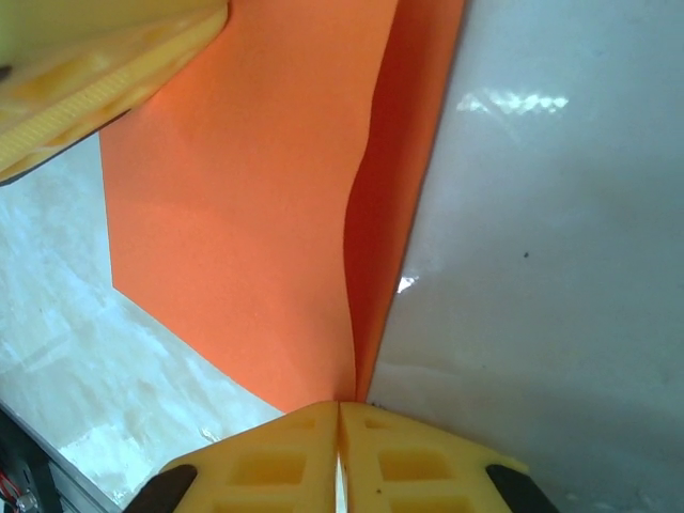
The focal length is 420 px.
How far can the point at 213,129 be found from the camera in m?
0.086

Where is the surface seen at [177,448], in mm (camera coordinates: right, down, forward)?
(-56, 64, 142)

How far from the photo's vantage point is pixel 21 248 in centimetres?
17.1

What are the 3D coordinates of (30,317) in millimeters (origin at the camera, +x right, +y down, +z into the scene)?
(-143, 26, 190)

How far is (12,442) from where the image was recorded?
255 millimetres

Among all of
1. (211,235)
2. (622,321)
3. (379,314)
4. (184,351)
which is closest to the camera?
(622,321)

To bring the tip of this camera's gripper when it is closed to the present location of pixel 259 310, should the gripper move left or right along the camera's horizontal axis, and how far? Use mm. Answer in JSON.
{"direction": "left", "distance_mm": 20}

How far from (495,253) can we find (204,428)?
0.105 m

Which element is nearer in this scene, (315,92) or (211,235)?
(315,92)

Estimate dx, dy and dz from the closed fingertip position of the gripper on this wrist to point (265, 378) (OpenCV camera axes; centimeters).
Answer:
(-1.9, -0.7, 0.9)

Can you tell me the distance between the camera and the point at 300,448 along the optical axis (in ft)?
0.227

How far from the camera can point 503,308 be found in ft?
0.207

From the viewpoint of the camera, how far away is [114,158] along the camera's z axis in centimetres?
11.0

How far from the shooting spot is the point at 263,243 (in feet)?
0.287

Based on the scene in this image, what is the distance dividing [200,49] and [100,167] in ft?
0.192

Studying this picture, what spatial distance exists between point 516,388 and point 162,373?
0.108 meters

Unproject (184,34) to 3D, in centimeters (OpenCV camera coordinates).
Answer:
(-2.6, -3.7, 6.8)

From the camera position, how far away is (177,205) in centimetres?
10.1

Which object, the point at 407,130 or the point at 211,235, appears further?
the point at 211,235

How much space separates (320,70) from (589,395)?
64 millimetres

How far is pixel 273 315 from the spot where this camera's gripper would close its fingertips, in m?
0.028

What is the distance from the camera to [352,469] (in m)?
0.062

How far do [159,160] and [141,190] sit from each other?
0.043 feet

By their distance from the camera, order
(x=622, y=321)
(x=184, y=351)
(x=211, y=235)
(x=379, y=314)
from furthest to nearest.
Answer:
(x=184, y=351) > (x=211, y=235) > (x=379, y=314) > (x=622, y=321)

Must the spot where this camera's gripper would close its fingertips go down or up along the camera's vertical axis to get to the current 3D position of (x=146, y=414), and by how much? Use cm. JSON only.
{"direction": "down", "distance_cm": 1.9}
